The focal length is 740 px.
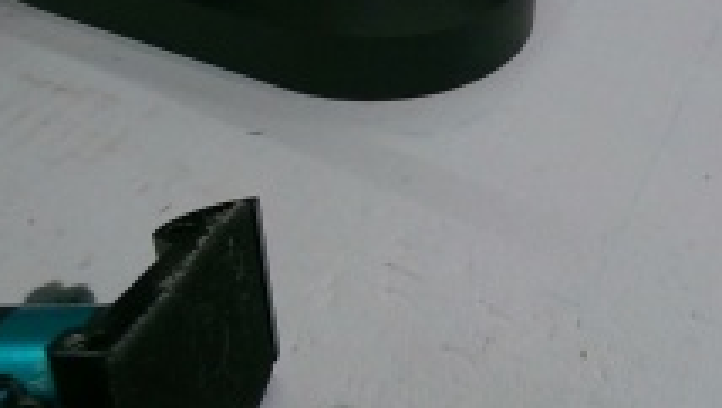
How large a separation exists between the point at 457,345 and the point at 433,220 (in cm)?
5.5

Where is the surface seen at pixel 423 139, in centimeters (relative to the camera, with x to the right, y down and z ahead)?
(2.6, -2.5, 29.5)

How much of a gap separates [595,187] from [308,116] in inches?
4.70

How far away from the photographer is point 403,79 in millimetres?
308

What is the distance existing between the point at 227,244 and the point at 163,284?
15mm

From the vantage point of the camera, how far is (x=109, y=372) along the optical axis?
0.243 feet

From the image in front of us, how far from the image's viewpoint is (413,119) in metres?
0.304

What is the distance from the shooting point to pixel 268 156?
292 millimetres

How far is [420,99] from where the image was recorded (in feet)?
1.031

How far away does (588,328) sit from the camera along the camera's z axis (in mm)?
218

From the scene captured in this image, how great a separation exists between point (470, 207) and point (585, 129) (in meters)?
0.068

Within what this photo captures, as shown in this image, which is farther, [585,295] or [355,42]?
[355,42]

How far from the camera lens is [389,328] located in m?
0.226

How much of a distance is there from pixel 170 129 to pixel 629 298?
0.621 feet

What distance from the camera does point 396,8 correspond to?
1.219 feet

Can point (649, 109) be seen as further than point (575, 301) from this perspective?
Yes

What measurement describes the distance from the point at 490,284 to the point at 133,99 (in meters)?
0.176

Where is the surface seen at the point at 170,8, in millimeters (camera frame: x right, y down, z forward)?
(-77, -81, 334)

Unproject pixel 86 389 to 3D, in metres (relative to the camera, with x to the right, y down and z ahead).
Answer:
(-0.026, 0.018, 0.075)

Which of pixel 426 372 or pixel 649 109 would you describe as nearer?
pixel 426 372

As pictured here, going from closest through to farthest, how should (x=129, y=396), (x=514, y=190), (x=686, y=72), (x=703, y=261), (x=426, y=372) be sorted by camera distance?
(x=129, y=396), (x=426, y=372), (x=703, y=261), (x=514, y=190), (x=686, y=72)

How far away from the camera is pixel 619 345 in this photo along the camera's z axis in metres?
0.213

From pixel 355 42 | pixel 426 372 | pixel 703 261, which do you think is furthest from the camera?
pixel 355 42
